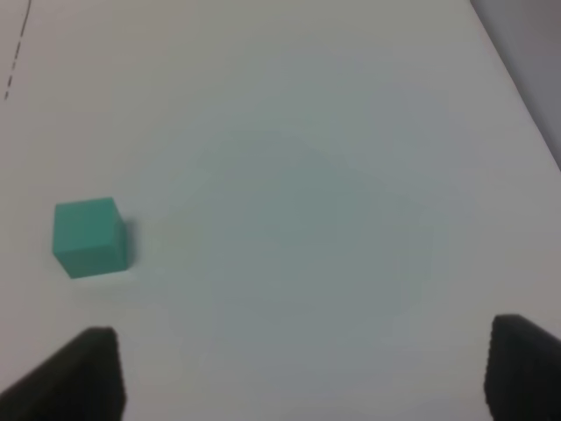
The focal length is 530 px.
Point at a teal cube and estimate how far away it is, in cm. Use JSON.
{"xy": [87, 238], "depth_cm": 37.7}
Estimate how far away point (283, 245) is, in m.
0.421
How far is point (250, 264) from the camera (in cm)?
41.0
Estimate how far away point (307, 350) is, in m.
0.371
